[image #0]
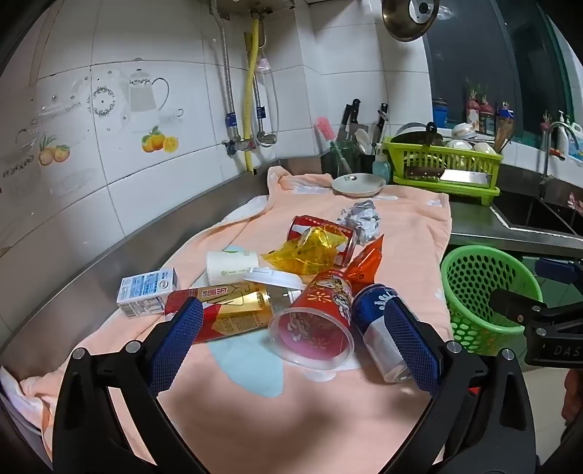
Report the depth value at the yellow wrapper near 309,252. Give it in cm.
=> 29.8 centimeters
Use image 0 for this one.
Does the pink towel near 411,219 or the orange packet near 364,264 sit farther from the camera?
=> the pink towel
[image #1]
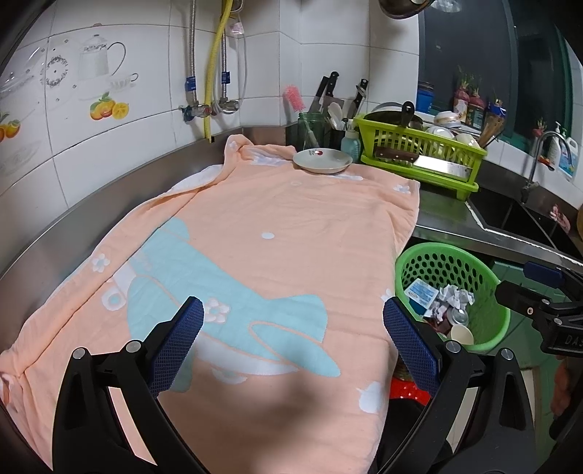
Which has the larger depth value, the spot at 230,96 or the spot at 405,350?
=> the spot at 230,96
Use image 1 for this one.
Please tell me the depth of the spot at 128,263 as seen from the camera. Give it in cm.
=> 31.7 centimeters
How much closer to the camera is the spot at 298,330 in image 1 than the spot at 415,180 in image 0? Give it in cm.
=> 36.6 centimeters
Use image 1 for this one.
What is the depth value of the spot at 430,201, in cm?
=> 53.6 centimeters
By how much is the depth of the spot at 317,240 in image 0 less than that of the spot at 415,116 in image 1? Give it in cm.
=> 24.2 centimeters
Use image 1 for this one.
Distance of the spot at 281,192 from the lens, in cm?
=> 52.5 centimeters
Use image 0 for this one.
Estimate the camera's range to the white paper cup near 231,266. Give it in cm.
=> 34.0 centimeters
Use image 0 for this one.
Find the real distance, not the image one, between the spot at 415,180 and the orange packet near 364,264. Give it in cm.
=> 45.6 centimeters
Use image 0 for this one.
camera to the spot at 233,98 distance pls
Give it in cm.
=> 57.0 centimeters
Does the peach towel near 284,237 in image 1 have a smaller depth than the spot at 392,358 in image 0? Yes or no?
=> no
